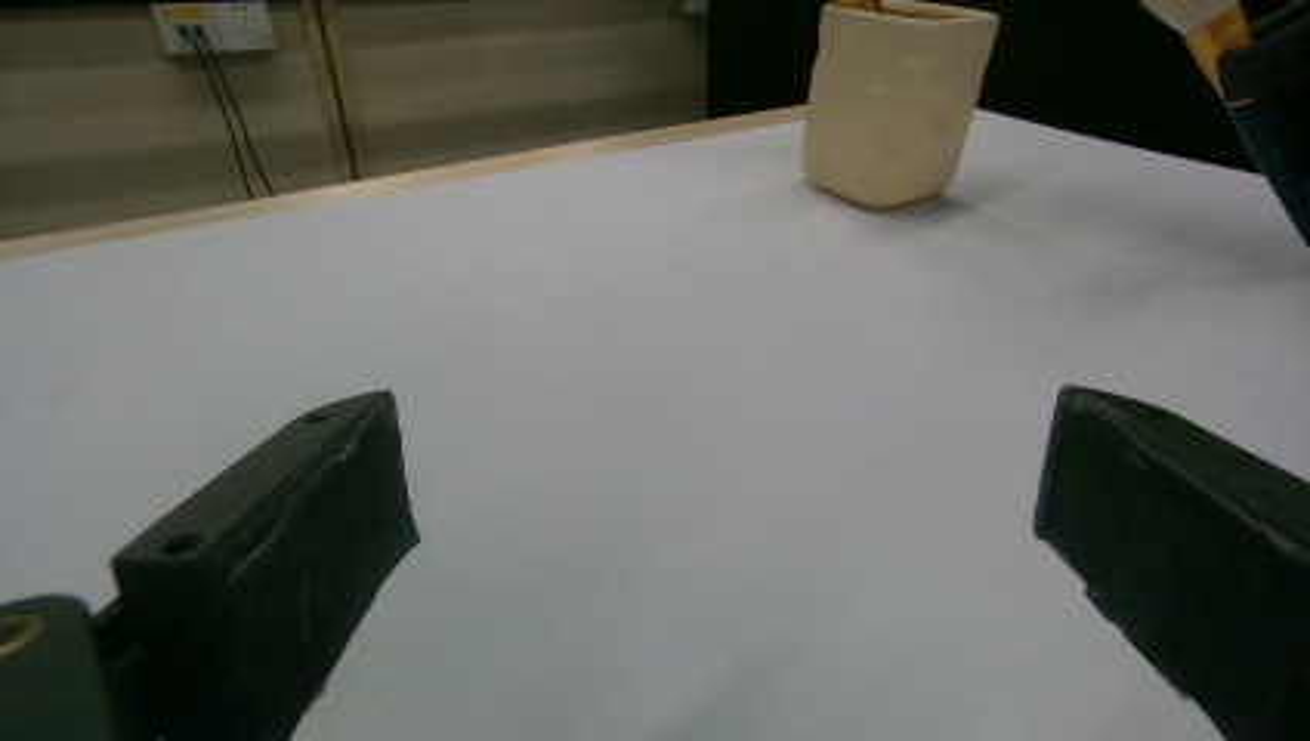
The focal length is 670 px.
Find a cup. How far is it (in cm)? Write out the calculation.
Position in the image: (897, 100)
Edges: (812, 92), (970, 117)
Size in the image = sqrt((970 - 812)**2 + (117 - 92)**2) = 160 px
True size ~ 9.7 cm
Distance = focal length * true size / size in the image = 670 * 9.7 / 160 = 40.6 cm
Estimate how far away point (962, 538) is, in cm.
20.3
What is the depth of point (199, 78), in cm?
118.2
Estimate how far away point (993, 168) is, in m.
0.502
